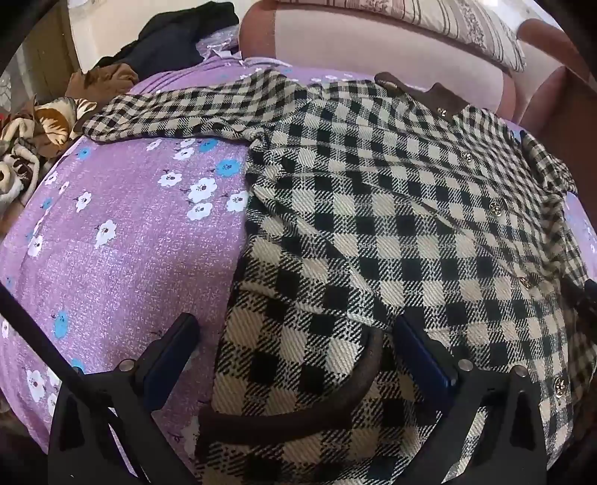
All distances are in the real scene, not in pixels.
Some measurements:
Q: Any idea how far pixel 416,81 is from pixel 413,421? No need to be exact.
A: That's roughly 64 centimeters.
Q: what depth is pixel 101,196 at
No need to be exact.
A: Maybe 17 centimeters.
Q: how far pixel 283,336 from pixel 300,81
No need to be exact.
A: 39 centimeters or so.
